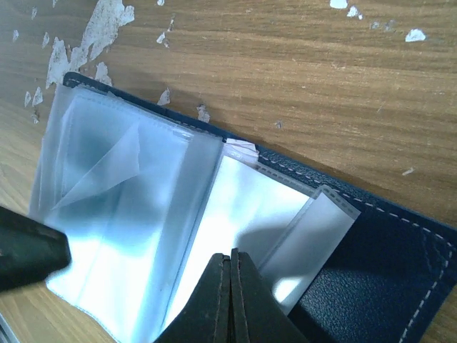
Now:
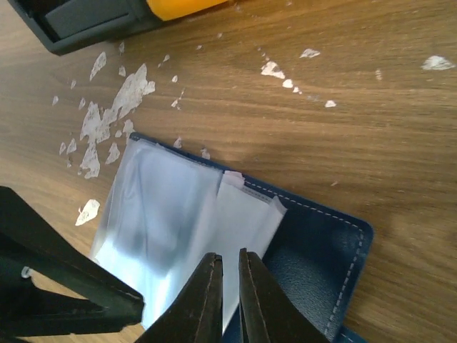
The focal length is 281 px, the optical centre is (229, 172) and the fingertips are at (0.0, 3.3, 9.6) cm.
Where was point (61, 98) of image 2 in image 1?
[21, 32]
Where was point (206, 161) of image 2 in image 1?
[196, 123]
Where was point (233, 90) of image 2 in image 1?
[248, 15]
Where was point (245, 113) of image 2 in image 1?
[265, 53]
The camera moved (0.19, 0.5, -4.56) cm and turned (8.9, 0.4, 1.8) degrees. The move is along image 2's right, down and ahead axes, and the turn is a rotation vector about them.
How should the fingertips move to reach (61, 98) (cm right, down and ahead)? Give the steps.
Same point in image 1: (21, 32)
Lens distortion: small
Corrected for the turn = (21, 32) rotated by (-8.9, -0.4, -1.8) degrees = (27, 88)
Disparity in x = 27 - 61 = -34 px
Pixels from centre = 27 - 229 = -202 px
Depth = (focal length * move right - pixels from centre * move ahead) / disparity = (281 * 0.19 - (-202) * (-4.56)) / (-34) = (53.39 - 921.12) / (-34) = -867.73 / (-34) = 25.5 cm
Right of the camera ~ -15.5 cm
Down from the camera ~ -6.8 cm
Offset = (right, down, depth) - fingertips = (-15.5, -6.8, 25.5) - (0.0, 3.3, 9.6) = (-15.5, -10.1, 15.9) cm
Is that point where the fingertips would close? no
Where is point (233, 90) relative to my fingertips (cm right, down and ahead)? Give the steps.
Same point in image 1: (248, 15)
Lens distortion: small
Corrected for the turn = (248, 15) rotated by (-8.9, -0.4, -1.8) degrees = (241, 68)
Disparity in y = 68 - 90 = -22 px
Pixels from centre = 68 - 172 = -104 px
Depth = (focal length * move down - pixels from centre * move ahead) / disparity = (281 * 0.5 - (-104) * (-4.56)) / (-22) = (140.5 - 474.24) / (-22) = -333.74 / (-22) = 15.2 cm
Right of the camera = (x - centre x) * depth / focal length = (233 - 229) * 15.2 / 281 = 0.2 cm
Down from the camera = (y - centre y) * depth / focal length = (90 - 172) * 15.2 / 281 = -4.4 cm
Offset = (right, down, depth) - fingertips = (0.2, -4.4, 15.2) - (0.0, 3.3, 9.6) = (0.2, -7.7, 5.6) cm
Is that point where the fingertips would close? no
